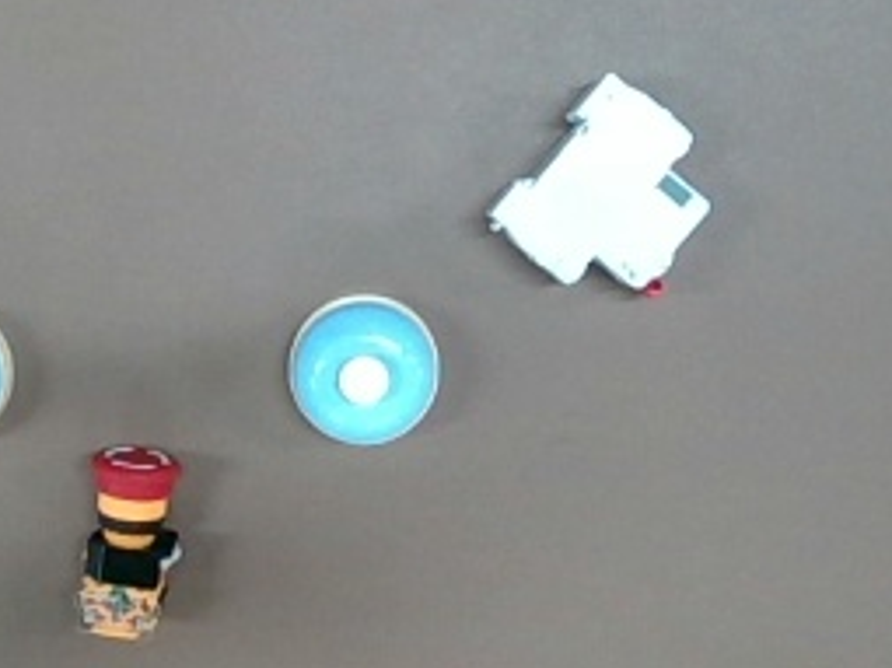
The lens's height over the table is 578 mm.
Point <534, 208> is 31 mm above the table.
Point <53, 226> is 0 mm above the table.
